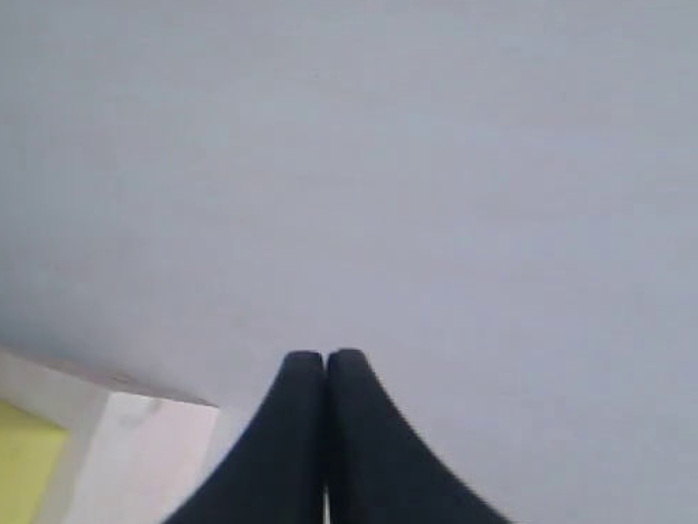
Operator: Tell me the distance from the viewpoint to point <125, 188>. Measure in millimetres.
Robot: 375 millimetres, roughly.
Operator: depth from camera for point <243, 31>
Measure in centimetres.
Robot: It's 37.9 centimetres away.
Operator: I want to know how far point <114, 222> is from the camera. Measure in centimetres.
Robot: 37.1 centimetres from the camera.
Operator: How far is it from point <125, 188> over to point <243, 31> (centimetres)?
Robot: approx 11.0 centimetres
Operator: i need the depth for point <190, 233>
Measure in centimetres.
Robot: About 35.3 centimetres from the camera.
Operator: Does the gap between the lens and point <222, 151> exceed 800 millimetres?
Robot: no
